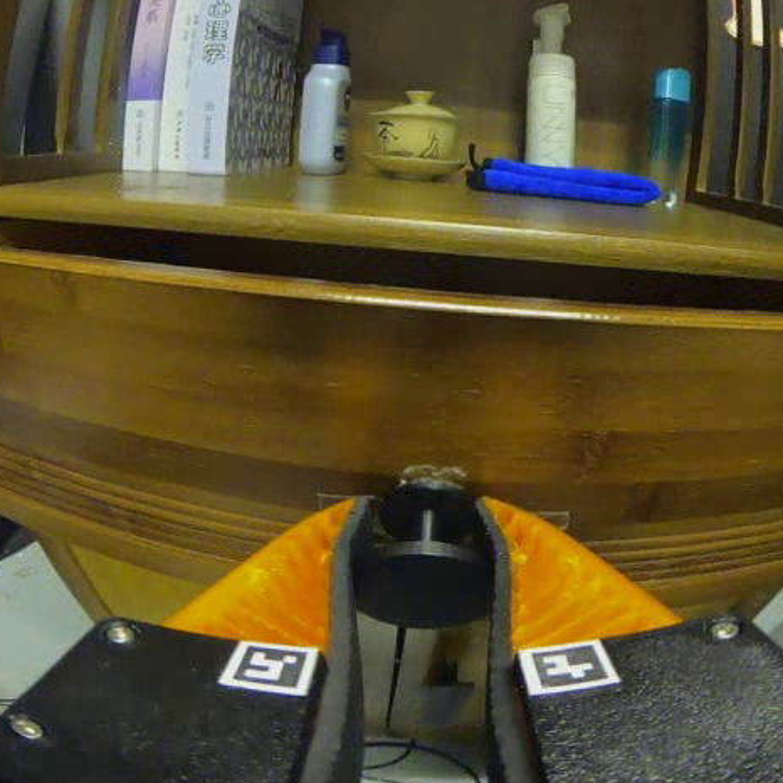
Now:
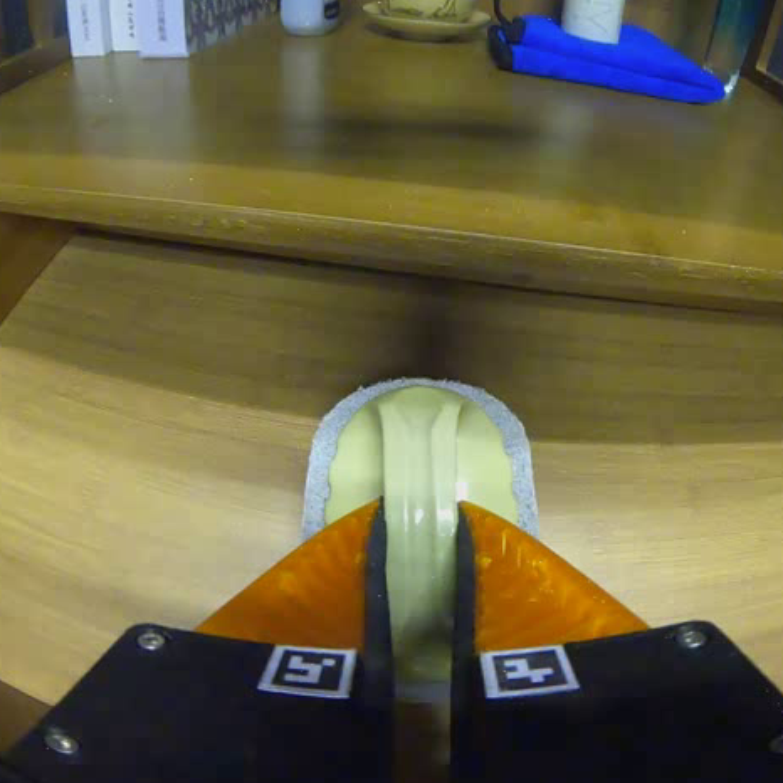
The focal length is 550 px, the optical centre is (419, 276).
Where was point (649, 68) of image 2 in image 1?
[595, 179]
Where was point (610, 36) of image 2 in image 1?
[564, 165]
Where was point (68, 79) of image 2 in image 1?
[117, 182]
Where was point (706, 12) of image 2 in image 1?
[644, 148]
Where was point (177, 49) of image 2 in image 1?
[217, 167]
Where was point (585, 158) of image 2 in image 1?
[543, 218]
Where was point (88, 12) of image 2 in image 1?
[142, 131]
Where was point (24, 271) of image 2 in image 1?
hidden
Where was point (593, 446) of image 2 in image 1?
hidden
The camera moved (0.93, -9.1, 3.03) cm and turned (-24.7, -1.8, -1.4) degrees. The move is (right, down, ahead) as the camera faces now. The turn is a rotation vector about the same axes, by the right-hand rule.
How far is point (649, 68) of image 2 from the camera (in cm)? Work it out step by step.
Match in image 1: (595, 179)
Lens distortion: too large to triangulate
Depth: about 28.6 cm
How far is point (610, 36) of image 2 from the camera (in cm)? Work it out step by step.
Match in image 1: (564, 165)
Lens distortion: too large to triangulate
Depth: about 33.5 cm
